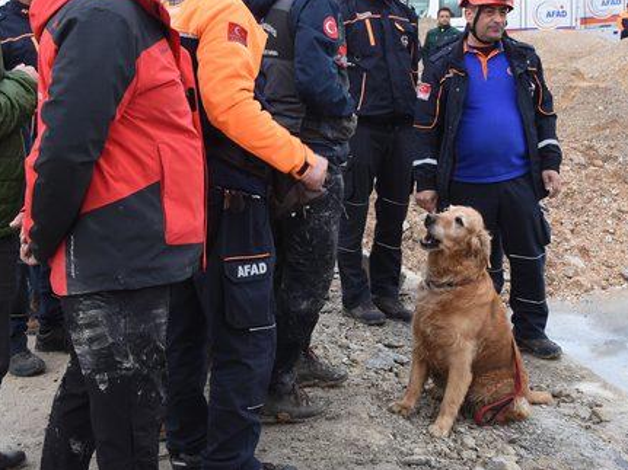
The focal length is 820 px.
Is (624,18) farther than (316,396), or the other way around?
(624,18)

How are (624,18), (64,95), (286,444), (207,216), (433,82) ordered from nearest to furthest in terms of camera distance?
(64,95) → (207,216) → (286,444) → (433,82) → (624,18)

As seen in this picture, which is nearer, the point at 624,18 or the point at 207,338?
the point at 207,338

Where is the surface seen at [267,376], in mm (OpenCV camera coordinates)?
(-188, 571, 3342)

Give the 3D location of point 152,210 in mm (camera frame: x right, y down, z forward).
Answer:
(-485, -75, 2462)

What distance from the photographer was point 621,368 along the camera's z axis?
6613 mm

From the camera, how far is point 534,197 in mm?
5481

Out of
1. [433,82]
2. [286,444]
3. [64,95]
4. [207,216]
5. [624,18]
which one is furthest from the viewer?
[624,18]

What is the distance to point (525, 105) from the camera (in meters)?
5.37

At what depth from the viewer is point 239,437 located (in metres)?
3.28

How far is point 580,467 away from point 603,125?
30.3 ft

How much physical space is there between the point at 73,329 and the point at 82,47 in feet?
2.79

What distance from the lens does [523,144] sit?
5.40 meters

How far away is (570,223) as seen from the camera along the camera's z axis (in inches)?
391

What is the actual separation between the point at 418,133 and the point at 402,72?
0.54 m

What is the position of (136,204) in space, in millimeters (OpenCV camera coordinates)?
(-528, -91, 2438)

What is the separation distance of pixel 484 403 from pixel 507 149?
5.61 ft

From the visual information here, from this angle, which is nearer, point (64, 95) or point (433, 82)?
point (64, 95)

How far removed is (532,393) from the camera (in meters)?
5.02

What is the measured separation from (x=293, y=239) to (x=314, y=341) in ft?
4.90

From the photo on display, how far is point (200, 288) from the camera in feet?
10.8

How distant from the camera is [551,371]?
5633mm

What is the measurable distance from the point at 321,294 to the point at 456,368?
0.93 m
